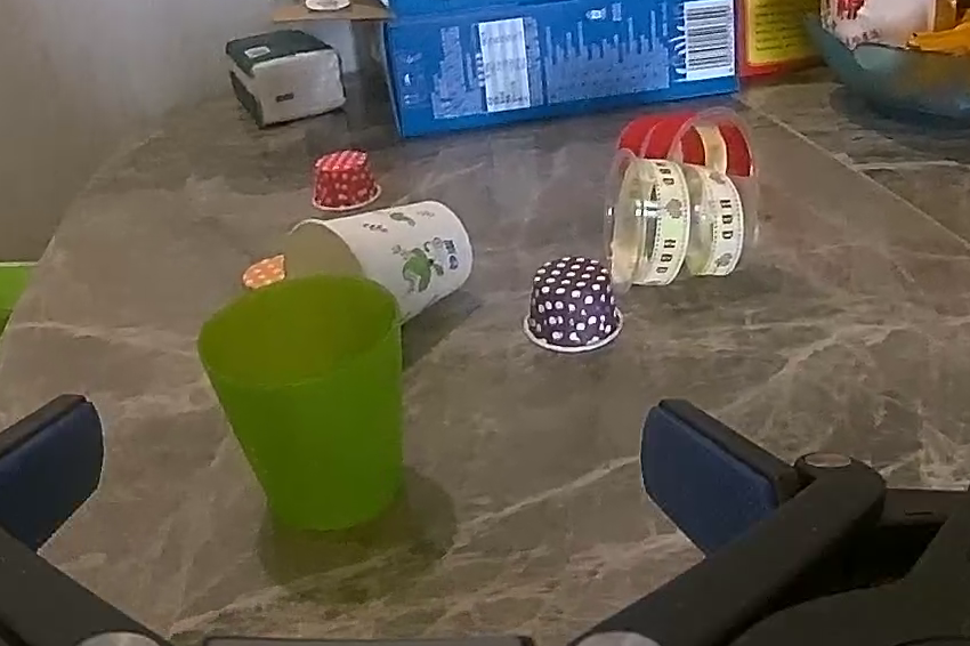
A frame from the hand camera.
[request] Edge to edge, how wide is the green cup at (310, 428)? Give it in inches.
[reply] 2.5
[request] Check the length of the green cup at (310, 428). Give it in inches.
[reply] 3.8
[request] I want to know how far the white paper cup at (412, 248) is from the camera. Give it in inches.
[reply] 16.5
